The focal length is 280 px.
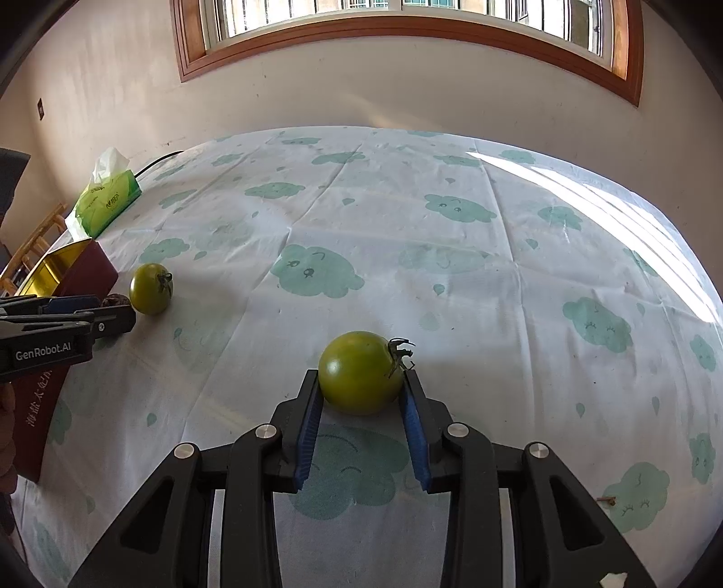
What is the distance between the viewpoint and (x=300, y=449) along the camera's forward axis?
74 mm

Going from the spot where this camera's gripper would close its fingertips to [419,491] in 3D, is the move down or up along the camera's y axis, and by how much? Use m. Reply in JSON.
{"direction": "down", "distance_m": 0.040}

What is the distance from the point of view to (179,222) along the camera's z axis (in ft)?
0.804

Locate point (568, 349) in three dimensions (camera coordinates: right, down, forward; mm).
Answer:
(125, 25, 132)

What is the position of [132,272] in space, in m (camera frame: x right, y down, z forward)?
(-0.219, -0.034, 0.201)

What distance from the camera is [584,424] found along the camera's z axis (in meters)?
0.102

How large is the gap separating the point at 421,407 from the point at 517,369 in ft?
0.240

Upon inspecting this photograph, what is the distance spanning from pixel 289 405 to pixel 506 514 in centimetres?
10.5

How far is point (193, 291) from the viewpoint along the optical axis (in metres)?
0.178

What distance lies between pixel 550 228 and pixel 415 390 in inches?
8.65

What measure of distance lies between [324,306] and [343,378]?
6.9 cm

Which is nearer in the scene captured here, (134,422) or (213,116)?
(134,422)

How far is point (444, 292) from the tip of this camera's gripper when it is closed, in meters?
0.077

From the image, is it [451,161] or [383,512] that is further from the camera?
[451,161]

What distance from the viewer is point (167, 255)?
0.209m

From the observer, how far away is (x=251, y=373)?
0.135 metres

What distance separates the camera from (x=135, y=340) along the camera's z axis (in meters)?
0.151

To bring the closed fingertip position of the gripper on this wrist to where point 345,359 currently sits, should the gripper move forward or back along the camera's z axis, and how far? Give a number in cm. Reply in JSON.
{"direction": "back", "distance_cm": 2.6}

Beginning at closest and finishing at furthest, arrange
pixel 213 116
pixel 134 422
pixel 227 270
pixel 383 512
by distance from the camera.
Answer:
1. pixel 383 512
2. pixel 134 422
3. pixel 227 270
4. pixel 213 116

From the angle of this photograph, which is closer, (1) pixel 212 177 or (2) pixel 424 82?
(1) pixel 212 177

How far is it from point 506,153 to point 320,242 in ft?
1.136

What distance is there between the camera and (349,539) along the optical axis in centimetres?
8.4

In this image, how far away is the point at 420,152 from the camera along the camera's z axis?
32.3cm

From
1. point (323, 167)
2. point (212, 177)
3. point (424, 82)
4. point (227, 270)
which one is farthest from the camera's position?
point (424, 82)

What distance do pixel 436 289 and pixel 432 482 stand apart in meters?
0.121

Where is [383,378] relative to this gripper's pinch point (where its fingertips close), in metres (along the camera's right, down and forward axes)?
(0.008, -0.010, -0.028)

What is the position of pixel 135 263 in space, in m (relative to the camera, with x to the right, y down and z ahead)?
(-0.224, -0.044, 0.209)
